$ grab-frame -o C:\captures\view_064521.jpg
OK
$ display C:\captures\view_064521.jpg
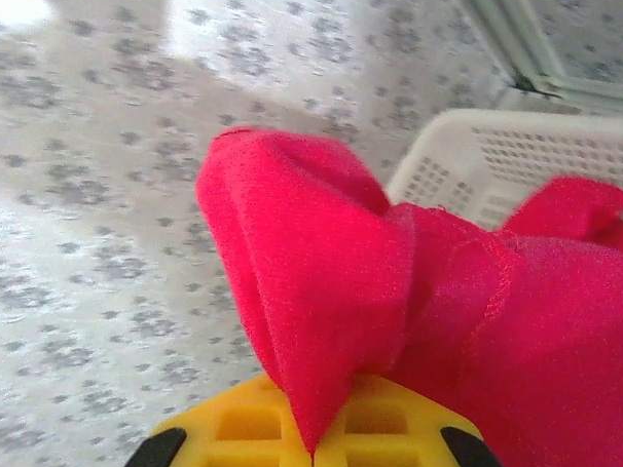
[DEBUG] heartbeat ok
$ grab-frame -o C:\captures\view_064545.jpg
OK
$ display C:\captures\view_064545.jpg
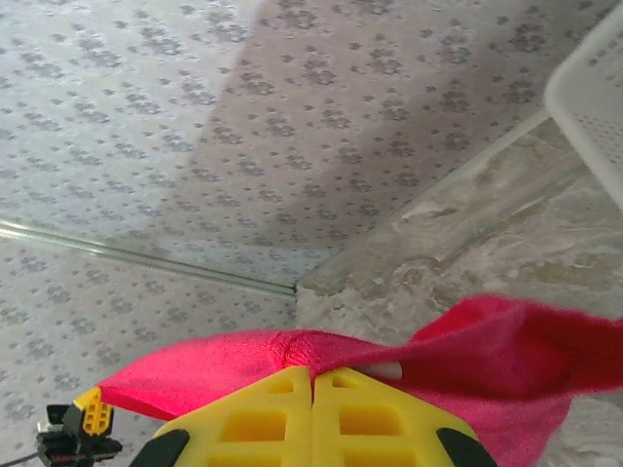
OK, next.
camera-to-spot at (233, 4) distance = 0.451 m
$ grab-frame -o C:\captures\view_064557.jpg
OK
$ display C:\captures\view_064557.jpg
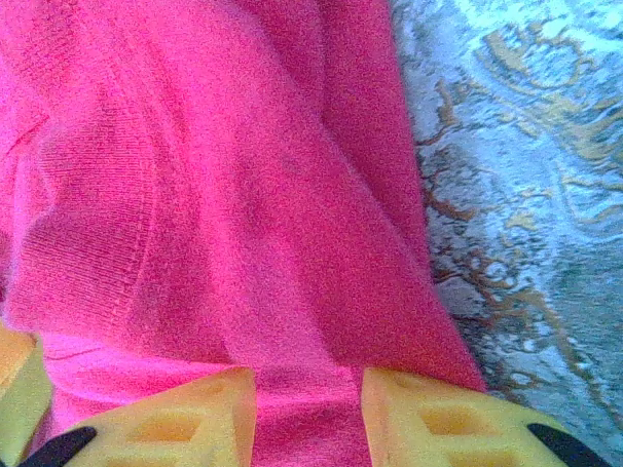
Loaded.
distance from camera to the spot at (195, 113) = 0.091 m
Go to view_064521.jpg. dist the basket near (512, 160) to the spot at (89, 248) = 0.414 m
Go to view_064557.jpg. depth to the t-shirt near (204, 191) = 0.094 m
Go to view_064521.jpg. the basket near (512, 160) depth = 0.396 m
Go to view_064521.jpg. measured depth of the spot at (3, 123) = 0.296 m
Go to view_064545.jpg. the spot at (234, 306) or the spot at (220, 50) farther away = the spot at (234, 306)
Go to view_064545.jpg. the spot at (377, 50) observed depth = 0.503 m
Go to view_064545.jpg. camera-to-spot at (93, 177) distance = 0.726 m
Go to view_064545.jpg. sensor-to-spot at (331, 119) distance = 0.603 m
